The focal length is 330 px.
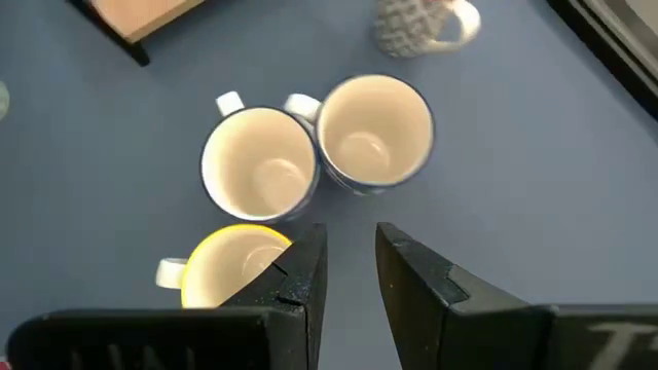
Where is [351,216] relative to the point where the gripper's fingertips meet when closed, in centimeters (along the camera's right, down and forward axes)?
(1.0, 1.3, 23.8)

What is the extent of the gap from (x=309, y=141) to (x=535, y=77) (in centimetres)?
29.2

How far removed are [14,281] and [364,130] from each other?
39.7 centimetres

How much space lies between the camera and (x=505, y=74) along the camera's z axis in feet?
1.218

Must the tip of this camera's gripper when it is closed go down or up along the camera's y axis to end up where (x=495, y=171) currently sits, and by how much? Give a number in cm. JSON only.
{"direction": "up", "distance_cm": 3.5}

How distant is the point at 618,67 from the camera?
0.361m

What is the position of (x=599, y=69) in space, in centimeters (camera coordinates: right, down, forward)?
(30.2, -13.1, 37.0)

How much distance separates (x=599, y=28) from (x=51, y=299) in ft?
2.152

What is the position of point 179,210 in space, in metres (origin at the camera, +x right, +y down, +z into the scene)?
(-0.162, 0.026, 0.353)

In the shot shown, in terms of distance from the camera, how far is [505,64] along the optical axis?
1.225 ft

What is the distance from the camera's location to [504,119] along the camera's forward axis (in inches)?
14.24

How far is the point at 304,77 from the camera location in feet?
1.232

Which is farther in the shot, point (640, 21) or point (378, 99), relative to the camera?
point (640, 21)

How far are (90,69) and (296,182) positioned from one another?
28.9 cm

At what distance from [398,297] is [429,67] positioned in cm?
34.8

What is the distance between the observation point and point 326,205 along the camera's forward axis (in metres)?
0.350

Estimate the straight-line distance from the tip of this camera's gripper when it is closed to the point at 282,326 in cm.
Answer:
6.6

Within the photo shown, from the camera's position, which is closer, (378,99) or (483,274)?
(378,99)

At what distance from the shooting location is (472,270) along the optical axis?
335mm

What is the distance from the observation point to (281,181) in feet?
1.063

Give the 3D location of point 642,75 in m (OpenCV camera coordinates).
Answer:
(0.330, -0.117, 0.349)

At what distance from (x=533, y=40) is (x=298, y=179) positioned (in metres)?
0.313

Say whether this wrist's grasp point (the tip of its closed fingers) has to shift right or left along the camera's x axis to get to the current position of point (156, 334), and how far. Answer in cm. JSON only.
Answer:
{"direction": "left", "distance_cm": 2.8}

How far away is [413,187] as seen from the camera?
0.351 m
